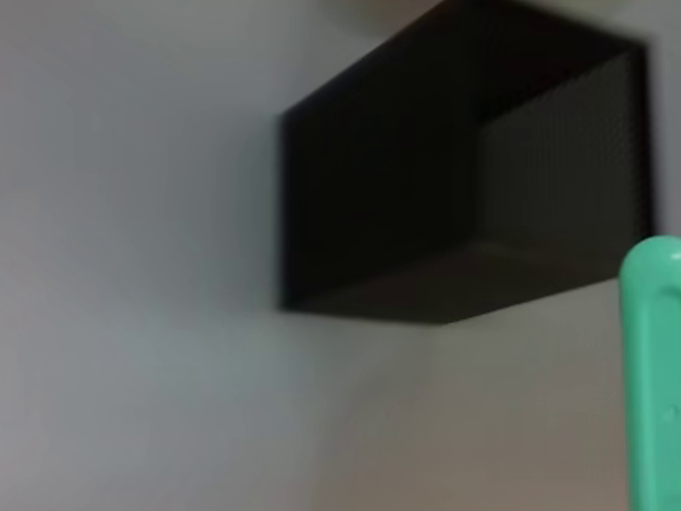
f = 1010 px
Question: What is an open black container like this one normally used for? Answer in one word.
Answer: Storage

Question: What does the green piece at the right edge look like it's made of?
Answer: It looks like it's made of smooth plastic.

Question: What's the range from the camera to point (212, 431)? No need to be exact. Spell it out.
Answer: Thirty-two centimetres

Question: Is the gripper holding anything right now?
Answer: No, it doesn't appear to be holding or touching anything.

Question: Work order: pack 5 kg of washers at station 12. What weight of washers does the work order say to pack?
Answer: 5 kg

